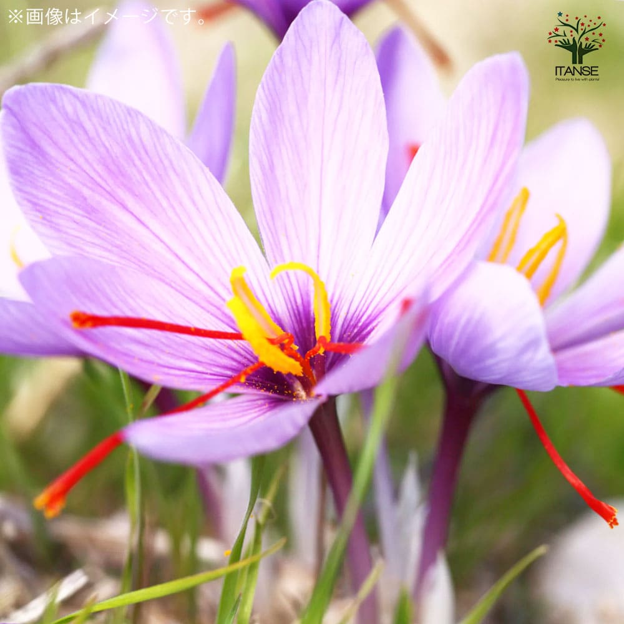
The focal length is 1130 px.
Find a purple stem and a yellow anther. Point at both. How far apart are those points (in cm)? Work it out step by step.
Purple stem: pixel (447, 465), depth ≈ 17.1 cm
Yellow anther: pixel (259, 326), depth ≈ 14.8 cm
Difference in the image plane ≈ 3.5 cm
Depth difference = 17.1 − 14.8 = 2.3 cm
Total distance = √(difference in the image plane² + depth difference²) = √(3.5² + 2.3²) = 4.2 cm
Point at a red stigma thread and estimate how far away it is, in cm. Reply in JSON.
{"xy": [146, 325], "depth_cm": 13.9}
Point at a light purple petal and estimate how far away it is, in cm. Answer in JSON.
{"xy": [450, 190], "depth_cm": 14.2}
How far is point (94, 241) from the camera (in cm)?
14.7
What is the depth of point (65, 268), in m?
0.136
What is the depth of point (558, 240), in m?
0.168
